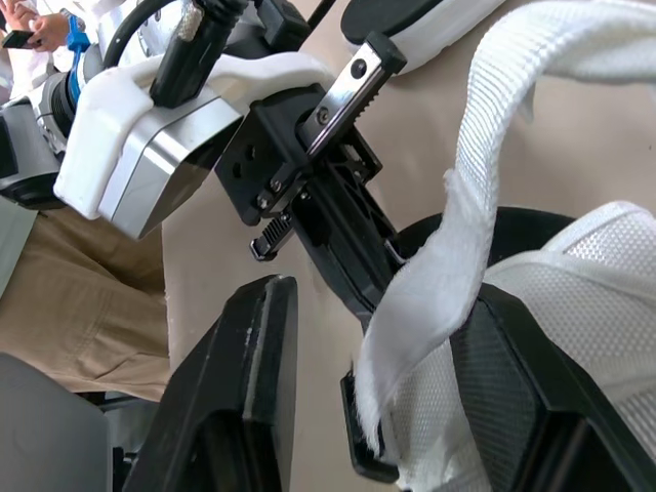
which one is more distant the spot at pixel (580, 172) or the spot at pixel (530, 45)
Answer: the spot at pixel (580, 172)
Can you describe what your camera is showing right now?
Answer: I see a white mesh item with a woven strap at my black gripper jaws, above a beige surface with white and black robotic equipment on it and someone in tan trousers nearby.
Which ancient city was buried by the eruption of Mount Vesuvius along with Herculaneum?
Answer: Pompeii was buried by the eruption of Mount Vesuvius in AD 79.
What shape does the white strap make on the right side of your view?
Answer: It makes a curved arch that bends over at the top and hangs downward.
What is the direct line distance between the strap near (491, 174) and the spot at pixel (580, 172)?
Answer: ~11.2 centimetres
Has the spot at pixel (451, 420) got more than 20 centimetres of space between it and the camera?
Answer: nope
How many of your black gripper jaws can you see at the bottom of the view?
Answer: I can see two black gripper jaws.
